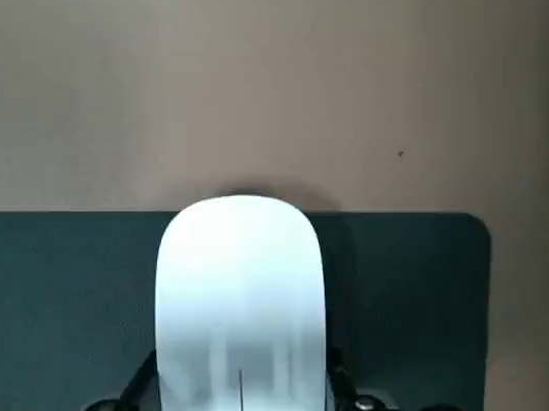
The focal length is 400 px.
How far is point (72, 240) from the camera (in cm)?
16.5
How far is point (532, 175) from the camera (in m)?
0.14
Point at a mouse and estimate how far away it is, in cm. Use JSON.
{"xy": [240, 314], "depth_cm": 13.4}
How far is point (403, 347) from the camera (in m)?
0.15
